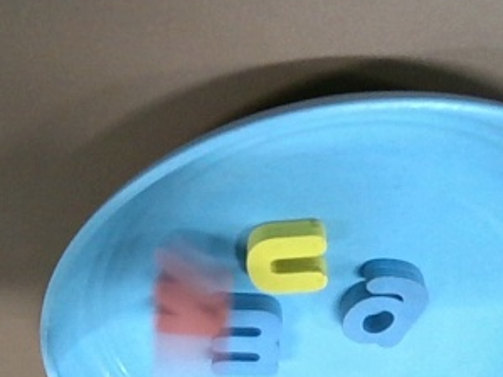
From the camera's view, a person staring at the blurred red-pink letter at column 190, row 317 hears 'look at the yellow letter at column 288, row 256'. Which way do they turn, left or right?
Right.
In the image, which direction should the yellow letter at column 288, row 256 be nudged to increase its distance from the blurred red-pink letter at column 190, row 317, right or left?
Right.
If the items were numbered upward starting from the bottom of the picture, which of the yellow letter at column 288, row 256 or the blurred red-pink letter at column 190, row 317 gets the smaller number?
The blurred red-pink letter.
